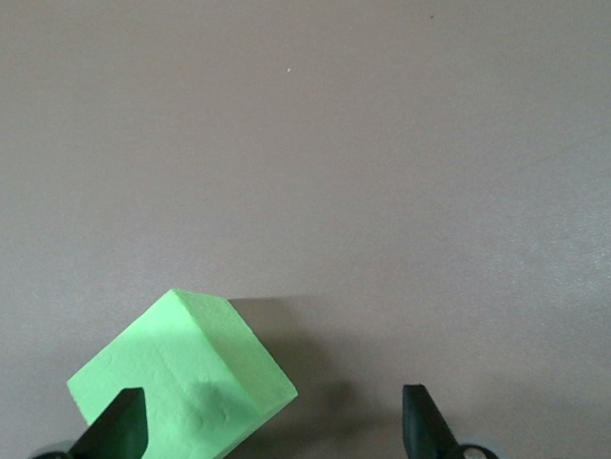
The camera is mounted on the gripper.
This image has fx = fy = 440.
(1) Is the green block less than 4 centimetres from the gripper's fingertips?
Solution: Yes.
